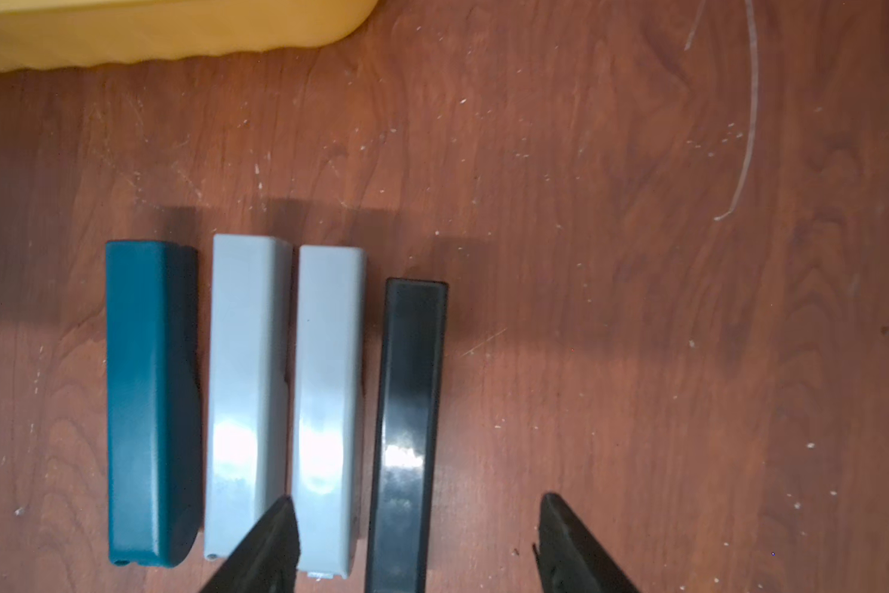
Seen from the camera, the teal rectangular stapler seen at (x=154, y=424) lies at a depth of 18 centimetres.
